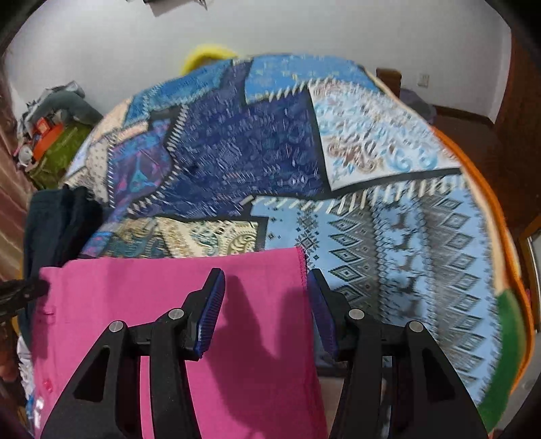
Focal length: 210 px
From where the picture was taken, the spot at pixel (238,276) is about 12.8 cm away.
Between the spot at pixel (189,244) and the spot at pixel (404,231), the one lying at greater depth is the spot at pixel (189,244).
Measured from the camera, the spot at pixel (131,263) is 14.2 cm away.
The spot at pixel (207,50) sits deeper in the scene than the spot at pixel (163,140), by 49.1 cm.
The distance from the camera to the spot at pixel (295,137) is 20.2 cm.
